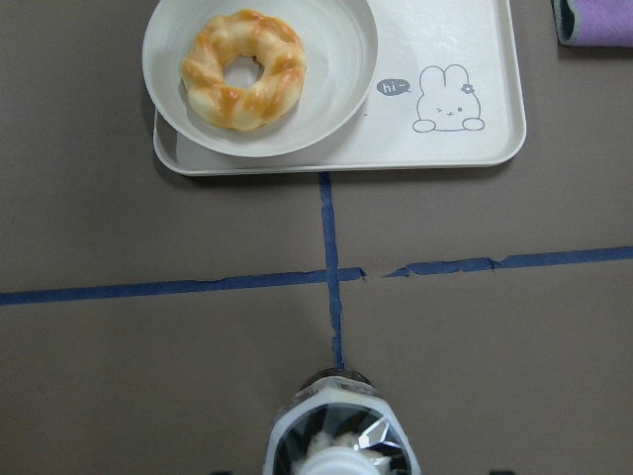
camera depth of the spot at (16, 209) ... 38.8 cm
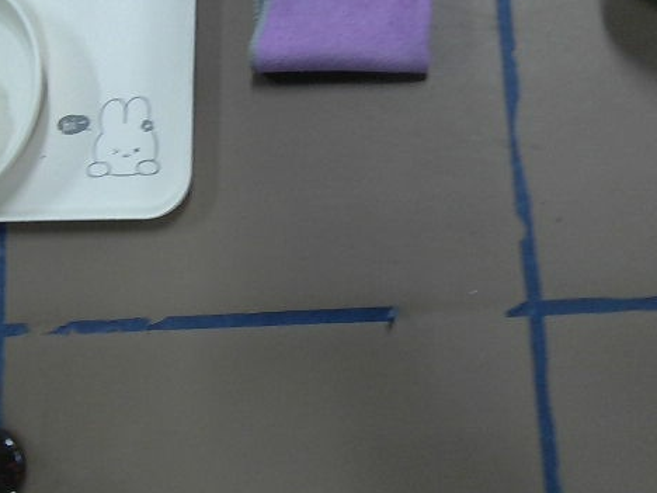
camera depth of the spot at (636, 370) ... 42.0 cm
